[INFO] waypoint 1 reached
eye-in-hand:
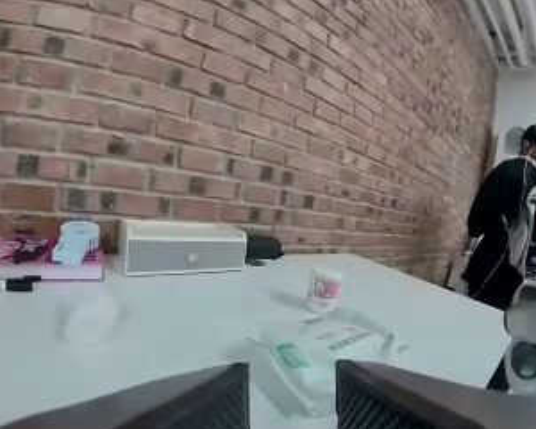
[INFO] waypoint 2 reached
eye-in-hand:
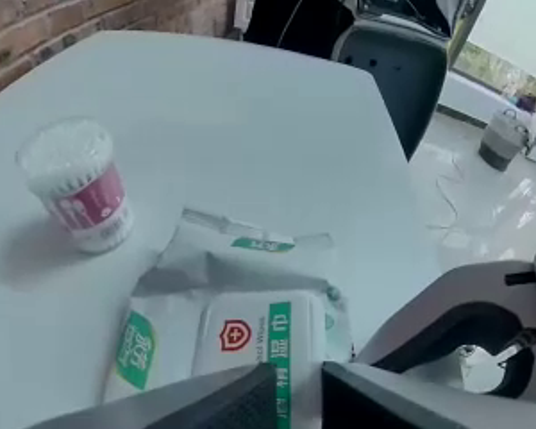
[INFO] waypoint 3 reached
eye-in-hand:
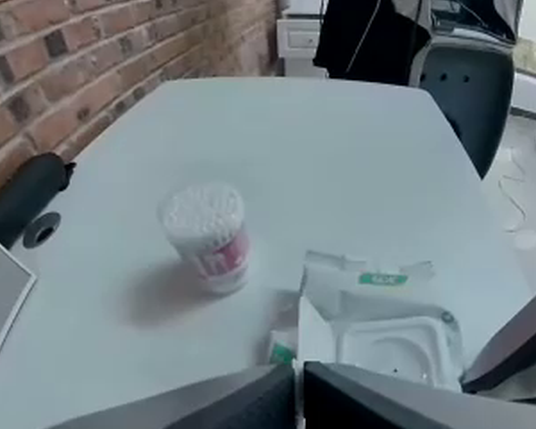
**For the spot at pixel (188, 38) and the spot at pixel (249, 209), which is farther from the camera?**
spot at pixel (188, 38)

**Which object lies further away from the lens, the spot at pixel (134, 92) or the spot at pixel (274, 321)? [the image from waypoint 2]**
spot at pixel (134, 92)

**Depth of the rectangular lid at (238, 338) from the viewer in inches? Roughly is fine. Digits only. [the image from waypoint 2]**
5

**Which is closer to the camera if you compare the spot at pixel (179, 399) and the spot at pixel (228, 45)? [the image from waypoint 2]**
spot at pixel (179, 399)

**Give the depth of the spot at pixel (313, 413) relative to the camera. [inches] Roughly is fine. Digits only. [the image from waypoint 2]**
4

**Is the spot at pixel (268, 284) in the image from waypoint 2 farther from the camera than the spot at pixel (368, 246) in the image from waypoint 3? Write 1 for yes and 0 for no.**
0

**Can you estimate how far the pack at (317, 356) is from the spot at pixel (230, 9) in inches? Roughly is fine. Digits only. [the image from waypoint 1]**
30

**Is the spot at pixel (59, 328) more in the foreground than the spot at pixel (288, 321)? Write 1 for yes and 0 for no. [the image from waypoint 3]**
0

